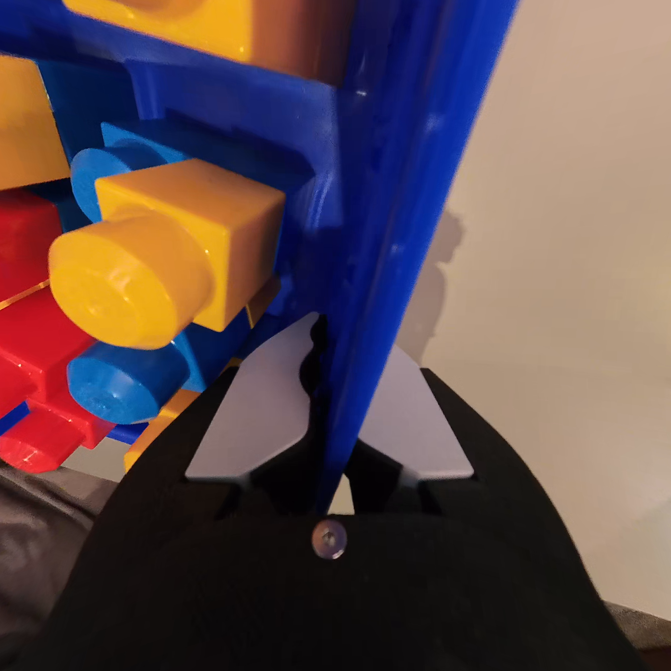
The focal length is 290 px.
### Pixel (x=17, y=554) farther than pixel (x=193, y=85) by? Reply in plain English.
Pixel (x=17, y=554) sits 24.5 centimetres further back.

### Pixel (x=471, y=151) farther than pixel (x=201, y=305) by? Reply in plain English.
Pixel (x=471, y=151) sits 6.8 centimetres further back.

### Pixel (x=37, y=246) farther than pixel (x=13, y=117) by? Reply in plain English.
Pixel (x=37, y=246) sits 2.6 centimetres further back.

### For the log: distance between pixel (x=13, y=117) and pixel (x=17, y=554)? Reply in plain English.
About 51.2 centimetres apart.

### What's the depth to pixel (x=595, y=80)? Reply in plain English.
Estimated at 12.2 centimetres.

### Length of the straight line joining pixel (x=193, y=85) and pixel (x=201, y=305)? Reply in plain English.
That's roughly 9.1 centimetres.

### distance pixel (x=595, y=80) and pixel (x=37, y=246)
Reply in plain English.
It comes to 23.2 centimetres.

